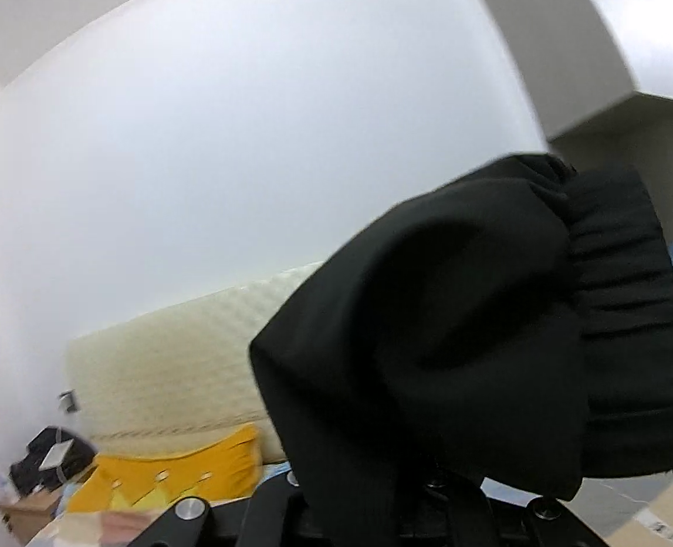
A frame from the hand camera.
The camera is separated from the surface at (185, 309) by 40 inches.
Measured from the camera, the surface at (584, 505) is 16 inches away.
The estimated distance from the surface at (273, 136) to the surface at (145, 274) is 24 inches.
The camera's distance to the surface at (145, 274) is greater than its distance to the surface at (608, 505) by 28 inches.
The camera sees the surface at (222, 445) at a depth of 35 inches.
